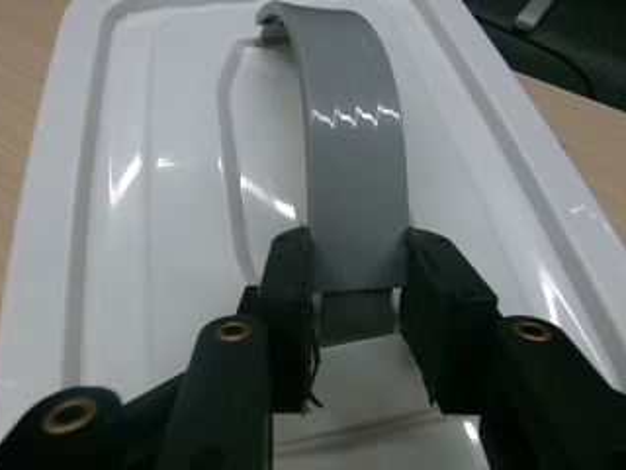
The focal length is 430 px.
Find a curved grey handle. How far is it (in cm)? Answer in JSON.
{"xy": [355, 151], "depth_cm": 9.5}
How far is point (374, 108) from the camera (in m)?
0.098
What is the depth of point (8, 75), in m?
0.345
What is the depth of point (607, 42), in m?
1.382
